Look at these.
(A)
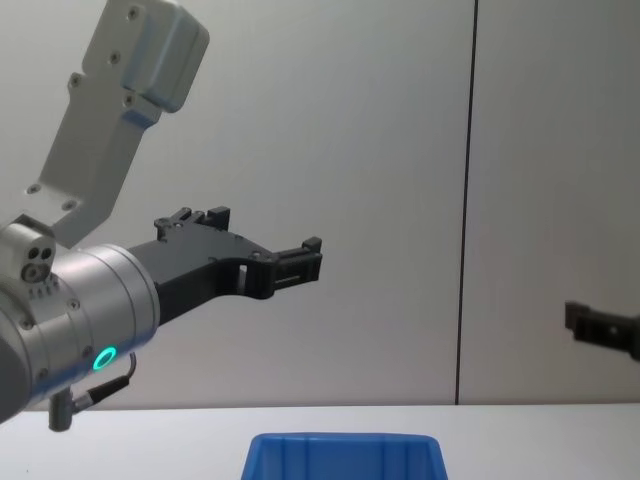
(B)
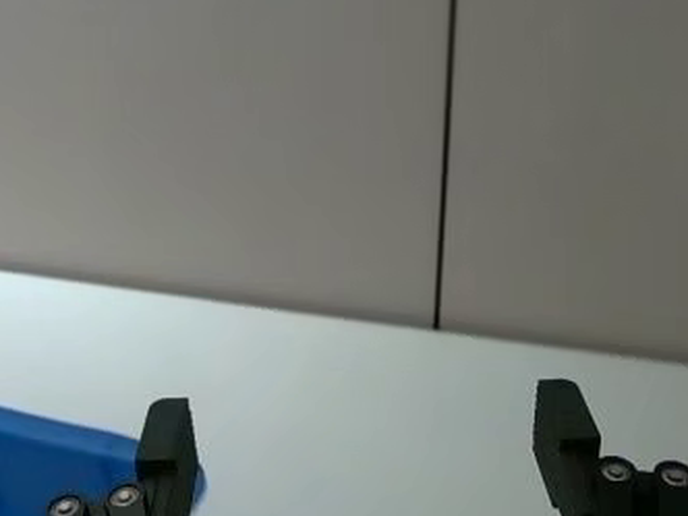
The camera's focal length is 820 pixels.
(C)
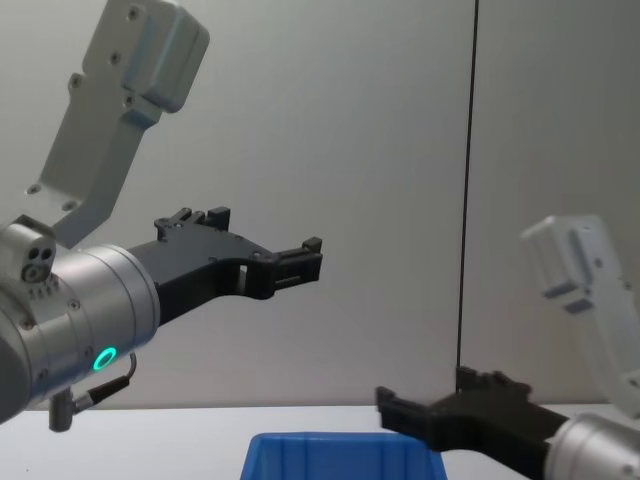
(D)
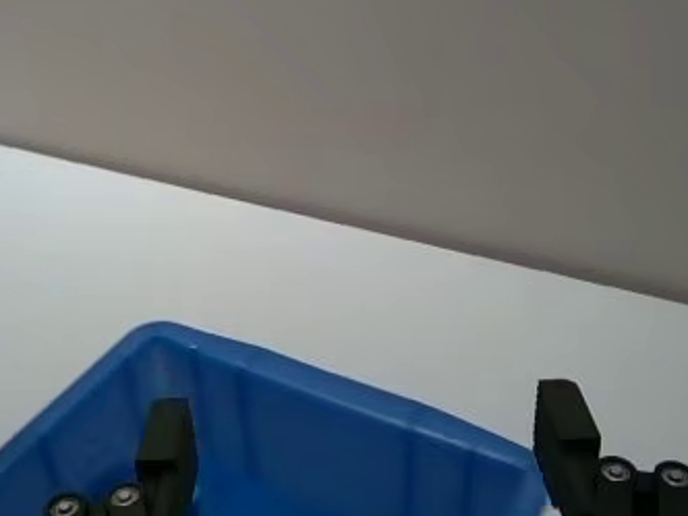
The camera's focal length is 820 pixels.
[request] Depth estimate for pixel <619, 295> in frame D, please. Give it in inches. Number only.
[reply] 18.5
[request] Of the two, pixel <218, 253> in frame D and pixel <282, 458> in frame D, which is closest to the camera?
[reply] pixel <282, 458> in frame D
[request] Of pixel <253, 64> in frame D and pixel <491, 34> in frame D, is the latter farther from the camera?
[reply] no
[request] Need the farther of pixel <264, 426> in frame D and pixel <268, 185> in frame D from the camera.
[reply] pixel <268, 185> in frame D
